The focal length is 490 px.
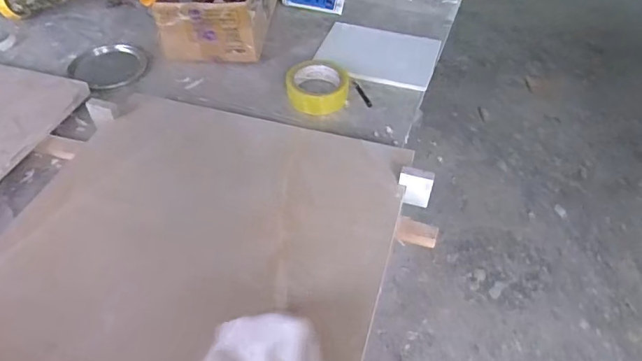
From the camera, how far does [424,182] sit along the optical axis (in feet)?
2.00

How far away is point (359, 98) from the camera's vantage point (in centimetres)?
78.8

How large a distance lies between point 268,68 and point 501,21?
2.17 metres

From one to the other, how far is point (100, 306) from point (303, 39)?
0.58 meters

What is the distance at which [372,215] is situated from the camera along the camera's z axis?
593 millimetres

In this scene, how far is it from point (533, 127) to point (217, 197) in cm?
161.1

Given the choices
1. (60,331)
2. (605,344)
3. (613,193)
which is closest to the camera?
(60,331)

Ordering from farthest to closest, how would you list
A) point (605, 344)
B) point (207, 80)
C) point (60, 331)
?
point (605, 344) > point (207, 80) > point (60, 331)

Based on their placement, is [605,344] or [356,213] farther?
[605,344]

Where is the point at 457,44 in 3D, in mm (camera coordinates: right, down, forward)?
(681, -681, 2474)

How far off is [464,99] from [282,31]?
1.33 meters

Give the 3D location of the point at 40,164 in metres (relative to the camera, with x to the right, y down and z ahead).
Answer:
(-0.391, -0.022, 0.690)

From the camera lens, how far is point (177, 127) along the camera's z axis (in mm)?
679

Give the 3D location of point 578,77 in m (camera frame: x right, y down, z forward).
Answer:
(1.100, -0.440, 2.111)

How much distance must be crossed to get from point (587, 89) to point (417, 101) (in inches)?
61.33

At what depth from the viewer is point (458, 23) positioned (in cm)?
261.0

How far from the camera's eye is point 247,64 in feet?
2.79

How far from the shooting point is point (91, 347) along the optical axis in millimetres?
472

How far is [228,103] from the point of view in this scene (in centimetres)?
79.2

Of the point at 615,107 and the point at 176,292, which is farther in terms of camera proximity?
the point at 615,107

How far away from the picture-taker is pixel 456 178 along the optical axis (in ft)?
5.91

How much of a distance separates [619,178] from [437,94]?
77.3cm

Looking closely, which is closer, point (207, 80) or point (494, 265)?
point (207, 80)
